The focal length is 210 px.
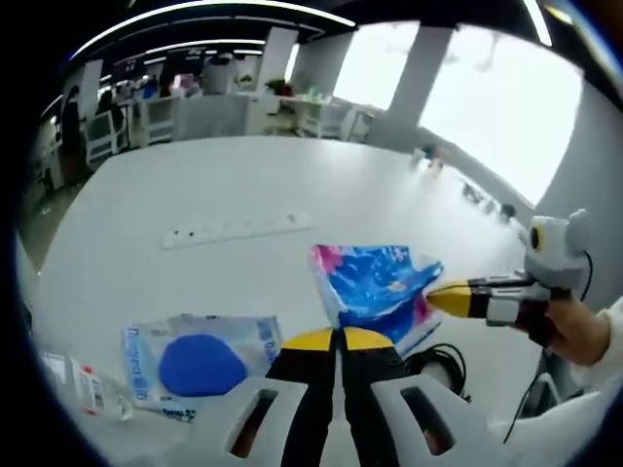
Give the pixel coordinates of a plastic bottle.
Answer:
(83, 384)

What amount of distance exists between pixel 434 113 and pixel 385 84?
1036 mm

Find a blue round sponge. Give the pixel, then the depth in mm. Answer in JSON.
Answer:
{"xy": [200, 359], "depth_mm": 167}

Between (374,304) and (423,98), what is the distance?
2.87m

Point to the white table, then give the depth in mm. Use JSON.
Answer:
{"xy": [243, 185], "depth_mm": 457}

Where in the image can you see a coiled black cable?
(438,365)

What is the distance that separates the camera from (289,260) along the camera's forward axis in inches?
13.00

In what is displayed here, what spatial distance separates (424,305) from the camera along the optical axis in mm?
184

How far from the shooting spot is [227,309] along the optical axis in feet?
0.78

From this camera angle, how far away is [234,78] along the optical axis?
1.62 meters

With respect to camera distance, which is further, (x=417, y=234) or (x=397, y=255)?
(x=417, y=234)

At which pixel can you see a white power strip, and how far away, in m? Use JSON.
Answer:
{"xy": [238, 230], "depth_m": 0.347}

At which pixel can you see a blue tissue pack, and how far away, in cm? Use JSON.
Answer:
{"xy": [375, 282], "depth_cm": 15.9}

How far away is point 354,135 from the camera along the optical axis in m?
2.67

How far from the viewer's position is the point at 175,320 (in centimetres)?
18.7

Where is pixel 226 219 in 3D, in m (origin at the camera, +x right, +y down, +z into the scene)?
(-0.202, -0.039, 0.358)

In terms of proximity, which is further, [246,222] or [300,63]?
[300,63]

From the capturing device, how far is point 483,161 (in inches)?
64.84

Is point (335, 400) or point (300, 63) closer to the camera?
point (335, 400)

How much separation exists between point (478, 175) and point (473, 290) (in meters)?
2.25

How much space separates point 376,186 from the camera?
0.64 m

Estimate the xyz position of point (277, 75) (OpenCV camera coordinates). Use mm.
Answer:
(-1340, -4082, 3805)

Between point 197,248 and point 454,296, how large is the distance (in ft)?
1.20
